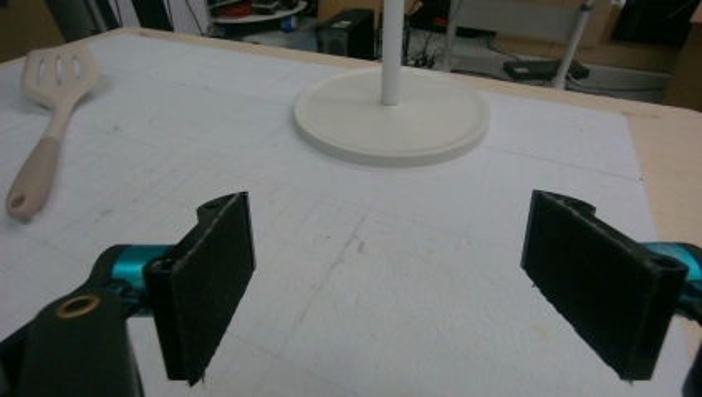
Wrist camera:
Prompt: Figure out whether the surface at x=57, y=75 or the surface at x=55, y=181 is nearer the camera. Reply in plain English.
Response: That would be the surface at x=55, y=181.

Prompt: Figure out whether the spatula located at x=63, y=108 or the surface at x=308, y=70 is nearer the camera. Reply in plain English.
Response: That would be the spatula located at x=63, y=108.

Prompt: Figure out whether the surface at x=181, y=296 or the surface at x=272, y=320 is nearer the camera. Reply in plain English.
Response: That would be the surface at x=181, y=296.

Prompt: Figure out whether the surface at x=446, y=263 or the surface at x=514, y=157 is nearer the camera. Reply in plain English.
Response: That would be the surface at x=446, y=263.

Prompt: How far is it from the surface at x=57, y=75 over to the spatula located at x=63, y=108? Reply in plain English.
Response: About 0.082 m apart.

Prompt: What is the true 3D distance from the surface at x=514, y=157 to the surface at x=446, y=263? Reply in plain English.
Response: Estimated: 0.147 m.

